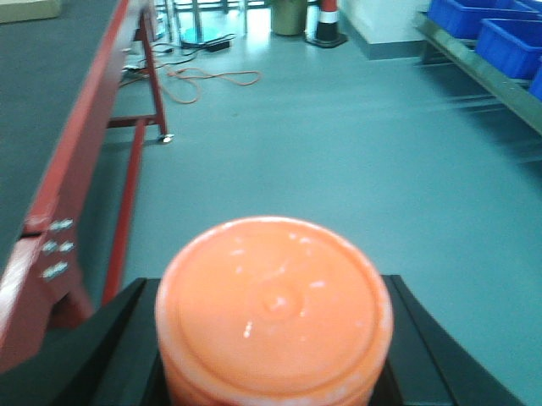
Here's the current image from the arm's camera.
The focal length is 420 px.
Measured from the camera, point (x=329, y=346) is 0.08 m away.
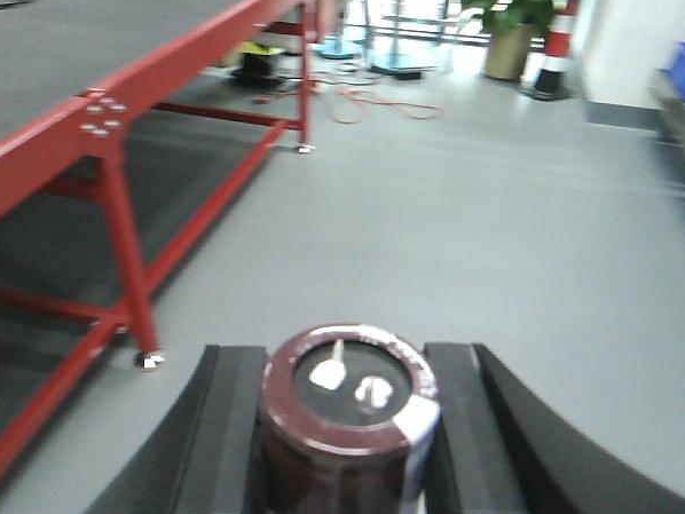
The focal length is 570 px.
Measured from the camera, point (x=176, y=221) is 2.07 m away.
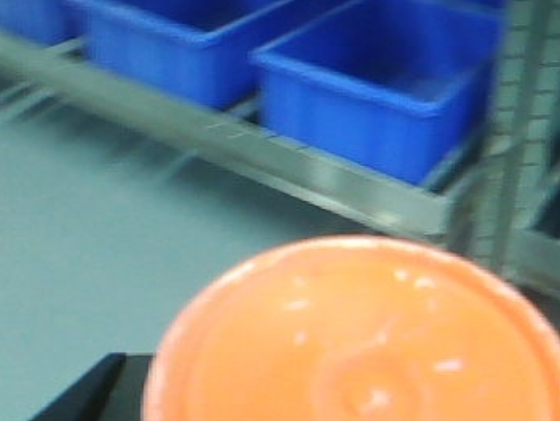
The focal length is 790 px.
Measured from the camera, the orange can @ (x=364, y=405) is 0.09 m away.
